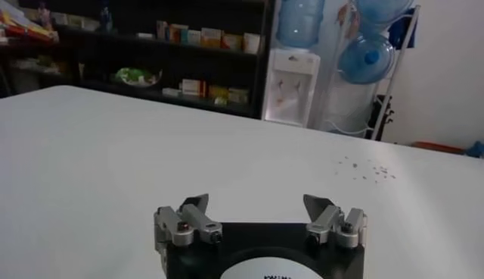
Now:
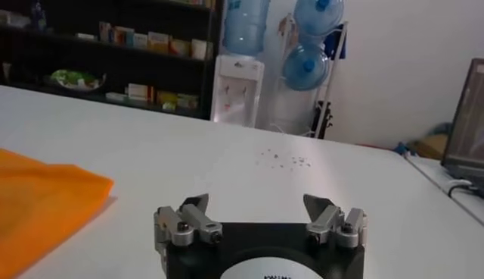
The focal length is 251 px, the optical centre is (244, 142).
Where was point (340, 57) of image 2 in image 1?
[408, 46]
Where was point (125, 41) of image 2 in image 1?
[180, 38]
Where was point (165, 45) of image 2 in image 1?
[218, 41]
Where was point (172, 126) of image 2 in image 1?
[239, 129]
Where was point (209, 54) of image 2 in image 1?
[261, 48]
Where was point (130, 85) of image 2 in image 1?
[184, 80]
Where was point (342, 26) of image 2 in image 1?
[412, 10]
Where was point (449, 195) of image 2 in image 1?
out of view
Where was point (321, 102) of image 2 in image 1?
[381, 96]
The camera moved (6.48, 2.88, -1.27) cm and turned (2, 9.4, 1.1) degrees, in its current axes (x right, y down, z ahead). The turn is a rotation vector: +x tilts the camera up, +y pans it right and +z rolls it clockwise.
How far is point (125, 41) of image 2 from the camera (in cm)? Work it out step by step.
Match in image 1: (180, 38)
Lens distortion: small
With the camera's turn undone = (180, 38) rotated by (-2, -9.4, -1.1) degrees = (133, 44)
Shift in x = 133 - 125 = 8 px, too small to triangulate
Depth ≈ 174.9 cm
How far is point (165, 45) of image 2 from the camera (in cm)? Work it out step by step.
Match in image 1: (218, 41)
Lens distortion: small
With the camera's turn undone = (218, 41) rotated by (-2, -9.4, -1.1) degrees = (174, 49)
Shift in x = 174 - 165 = 9 px, too small to triangulate
Depth ≈ 170.7 cm
